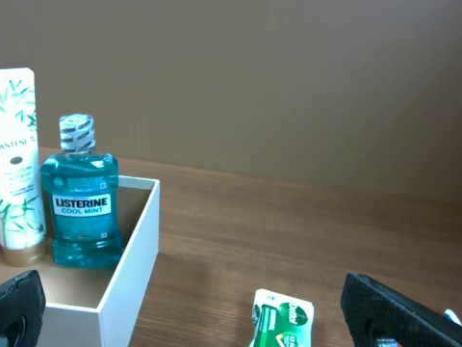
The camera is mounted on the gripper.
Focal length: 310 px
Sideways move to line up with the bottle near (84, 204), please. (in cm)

12.1 left

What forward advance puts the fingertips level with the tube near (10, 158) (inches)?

8.2

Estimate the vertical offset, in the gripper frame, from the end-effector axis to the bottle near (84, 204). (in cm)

9.2 down

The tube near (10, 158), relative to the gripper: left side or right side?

left

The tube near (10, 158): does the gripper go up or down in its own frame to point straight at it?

down

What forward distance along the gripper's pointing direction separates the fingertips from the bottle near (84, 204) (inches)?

8.1

